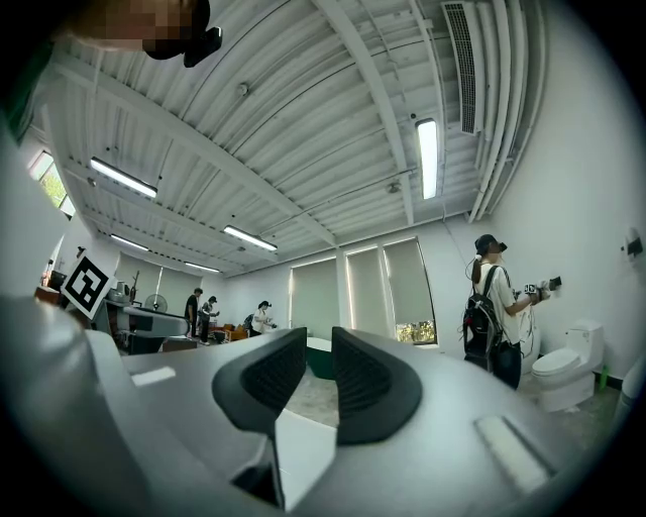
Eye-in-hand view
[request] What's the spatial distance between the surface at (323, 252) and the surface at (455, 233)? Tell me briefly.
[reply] I'd say 2.91 m.
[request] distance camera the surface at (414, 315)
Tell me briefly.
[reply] Its depth is about 2.38 m.
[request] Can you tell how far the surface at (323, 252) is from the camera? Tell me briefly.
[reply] I'd say 3.83 m.
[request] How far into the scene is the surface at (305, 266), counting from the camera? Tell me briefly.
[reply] The camera is 4.07 m from the surface at (305, 266).
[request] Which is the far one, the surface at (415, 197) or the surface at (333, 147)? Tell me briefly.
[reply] The surface at (415, 197) lies farther out.
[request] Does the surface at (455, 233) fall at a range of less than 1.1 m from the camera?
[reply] No
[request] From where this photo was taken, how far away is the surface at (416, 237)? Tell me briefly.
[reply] 2.76 m or so.
